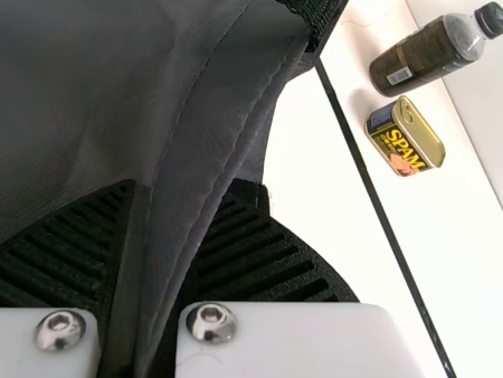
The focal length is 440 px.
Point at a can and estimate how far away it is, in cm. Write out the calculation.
Position in the image: (409, 144)
Edge pixels: (381, 107), (427, 169)
Span in the image = sqrt((427 - 381)**2 + (169 - 107)**2) = 77 px
True span ~ 9.6 cm
Distance = focal length * true span / span in the image = 440 * 9.6 / 77 = 54.9 cm
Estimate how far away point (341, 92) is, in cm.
55.4
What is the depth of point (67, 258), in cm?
9.2
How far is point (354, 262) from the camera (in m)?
0.472
